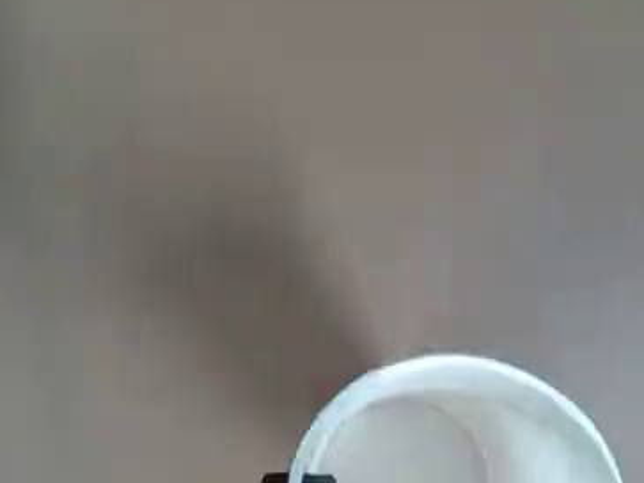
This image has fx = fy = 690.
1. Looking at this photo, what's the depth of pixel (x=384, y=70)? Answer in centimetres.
26.3
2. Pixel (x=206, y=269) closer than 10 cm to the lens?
Nope
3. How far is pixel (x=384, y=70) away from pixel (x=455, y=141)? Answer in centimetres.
3.8
